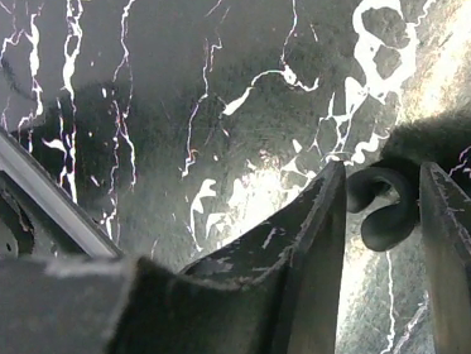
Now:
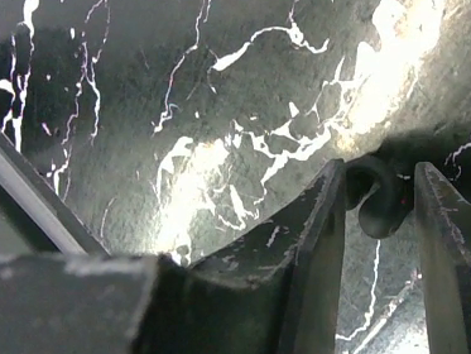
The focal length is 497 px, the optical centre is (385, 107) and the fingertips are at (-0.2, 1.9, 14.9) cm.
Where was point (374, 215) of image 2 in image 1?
[379, 233]
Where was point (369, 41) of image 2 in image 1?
[354, 75]
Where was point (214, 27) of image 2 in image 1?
[219, 75]
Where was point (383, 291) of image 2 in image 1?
[400, 313]
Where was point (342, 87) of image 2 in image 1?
[337, 121]
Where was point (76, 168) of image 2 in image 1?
[123, 215]
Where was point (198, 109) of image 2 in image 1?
[216, 152]
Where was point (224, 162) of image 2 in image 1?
[244, 200]
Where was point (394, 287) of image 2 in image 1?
[409, 309]
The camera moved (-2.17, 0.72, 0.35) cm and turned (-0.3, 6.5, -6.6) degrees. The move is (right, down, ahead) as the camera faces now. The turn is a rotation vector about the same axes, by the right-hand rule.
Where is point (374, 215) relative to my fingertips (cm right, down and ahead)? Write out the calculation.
In image 1: (379, 233)
Lens distortion: small
Corrected for the turn = (379, 233) rotated by (0.3, -6.5, 6.6) degrees = (308, 227)
Shift in x = 308 − 374 = -66 px
Pixels from centre = 308 − 385 = -77 px
Depth = (focal length × move right − pixels from centre × move ahead) ÷ shift = (497 × (-2.17) − (-77) × 0.35) ÷ (-66) = (-1078.49 − (-26.95)) ÷ (-66) = -1051.54 ÷ (-66) = 15.9 cm
Right of the camera = (x − centre x) × depth ÷ focal length = (374 − 385) × 15.9 ÷ 497 = -0.4 cm
Down from the camera = (y − centre y) × depth ÷ focal length = (215 − 107) × 15.9 ÷ 497 = 3.5 cm
From the fingertips = (right, down, depth) − fingertips = (-0.4, 3.5, 15.9) − (-0.2, 1.9, 14.9) = (-0.2, 1.6, 1.0) cm
Between the fingers? maybe
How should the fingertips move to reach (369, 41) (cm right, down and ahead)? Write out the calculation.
In image 1: (354, 75)
Lens distortion: small
Corrected for the turn = (354, 75) rotated by (0.3, -6.5, 6.6) degrees = (301, 65)
Shift in x = 301 − 369 = -68 px
Pixels from centre = 301 − 385 = -84 px
Depth = (focal length × move right − pixels from centre × move ahead) ÷ shift = (497 × (-2.17) − (-84) × 0.35) ÷ (-68) = (-1078.49 − (-29.4)) ÷ (-68) = -1049.09 ÷ (-68) = 15.4 cm
Right of the camera = (x − centre x) × depth ÷ focal length = (369 − 385) × 15.4 ÷ 497 = -0.5 cm
Down from the camera = (y − centre y) × depth ÷ focal length = (41 − 107) × 15.4 ÷ 497 = -2.0 cm
From the fingertips = (right, down, depth) − fingertips = (-0.5, -2.0, 15.4) − (-0.2, 1.9, 14.9) = (-0.3, -3.9, 0.5) cm
Between the fingers? no
